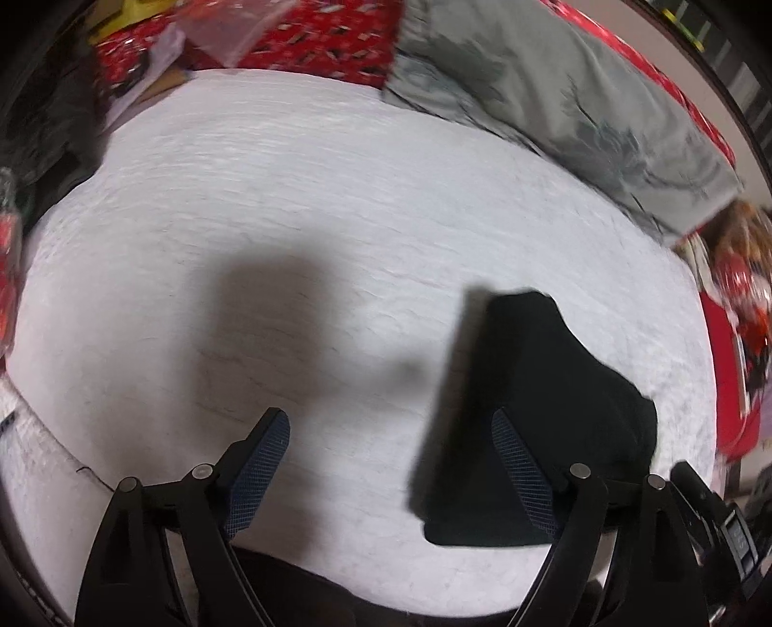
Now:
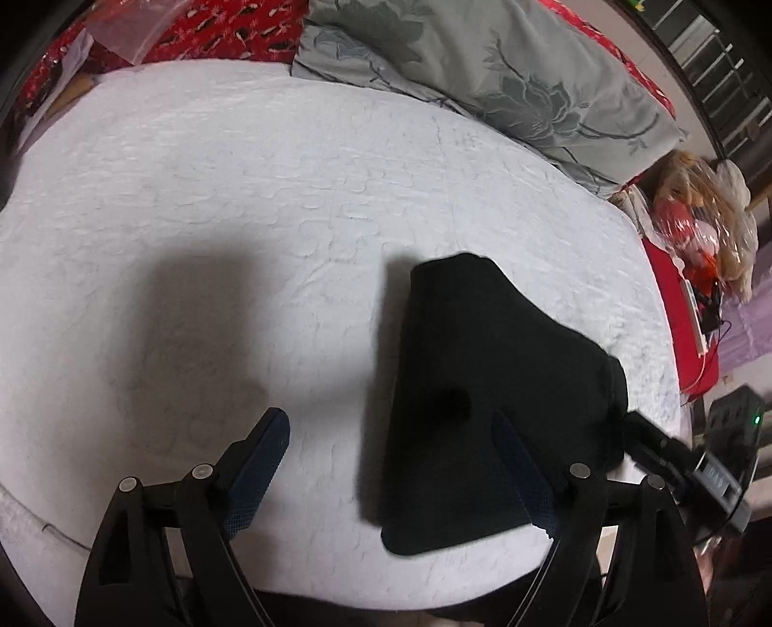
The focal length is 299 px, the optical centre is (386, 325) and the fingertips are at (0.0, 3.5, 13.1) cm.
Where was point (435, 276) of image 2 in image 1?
[503, 307]
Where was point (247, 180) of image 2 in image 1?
[344, 198]
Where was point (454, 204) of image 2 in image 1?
[527, 244]
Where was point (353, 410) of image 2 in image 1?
[420, 410]
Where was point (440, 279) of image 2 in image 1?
[506, 311]
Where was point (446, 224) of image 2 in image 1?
[519, 263]
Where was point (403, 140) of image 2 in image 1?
[486, 177]
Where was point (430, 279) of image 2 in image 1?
[498, 310]
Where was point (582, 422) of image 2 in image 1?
[611, 454]
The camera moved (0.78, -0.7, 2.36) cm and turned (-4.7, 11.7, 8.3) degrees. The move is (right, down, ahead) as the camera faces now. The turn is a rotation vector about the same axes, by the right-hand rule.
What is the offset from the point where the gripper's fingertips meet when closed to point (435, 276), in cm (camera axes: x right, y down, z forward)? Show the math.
In image 1: (503, 307)
Lens distortion: small
With the camera's turn undone = (503, 307) rotated by (4.7, -11.7, -8.3) degrees = (433, 272)
Disparity in y = 272 - 276 = -4 px, too small to triangulate
Depth ≈ 17.4 cm
Right of the camera = (x - centre x) × depth / focal length = (435 - 386) × 17.4 / 299 = 2.9 cm
Down from the camera = (y - centre y) × depth / focal length = (276 - 325) × 17.4 / 299 = -2.9 cm
From the fingertips = (right, down, depth) - fingertips = (2.9, -2.9, 17.4) - (0.0, 3.5, 13.1) = (2.9, -6.4, 4.3) cm
If I closed now, would that point be between the fingertips? no
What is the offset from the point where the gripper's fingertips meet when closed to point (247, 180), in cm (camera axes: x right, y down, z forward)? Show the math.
In image 1: (344, 198)
Lens distortion: too large to triangulate
Depth ≈ 17.8 cm
Right of the camera ≈ -9.9 cm
Down from the camera ≈ -10.3 cm
From the fingertips = (right, down, depth) - fingertips = (-9.9, -10.3, 17.8) - (0.0, 3.5, 13.1) = (-9.9, -13.8, 4.7) cm
If I closed now, would that point be between the fingertips? no
